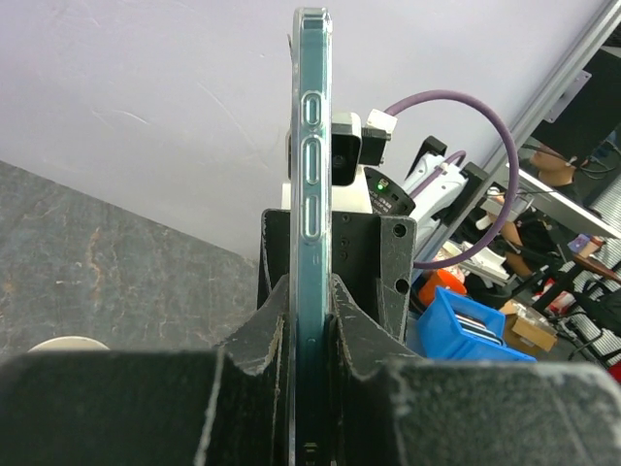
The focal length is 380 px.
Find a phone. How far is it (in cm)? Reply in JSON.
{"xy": [311, 39], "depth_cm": 10.3}
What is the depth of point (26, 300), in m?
0.49
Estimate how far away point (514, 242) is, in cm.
142.4
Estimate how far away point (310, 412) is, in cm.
9.7
